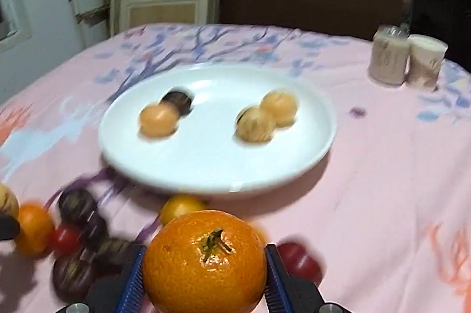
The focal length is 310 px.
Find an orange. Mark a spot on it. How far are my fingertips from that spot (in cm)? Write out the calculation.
Where the fingertips would meet: pixel (208, 259), depth: about 12.9 cm
Orange: pixel (204, 269), depth: about 9.6 cm
Forward = object depth - fingertip depth = 9.6 - 12.9 = -3.3 cm
Right of the fingertips: about -0.2 cm
Down from the fingertips: about -0.6 cm
Distance = sqrt(forward^2 + right^2 + down^2) = sqrt((-3.3)^2 + (-0.2)^2 + (-0.6)^2) = 3.4 cm
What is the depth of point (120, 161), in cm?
27.5
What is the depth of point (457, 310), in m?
0.164
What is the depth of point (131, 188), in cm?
30.1
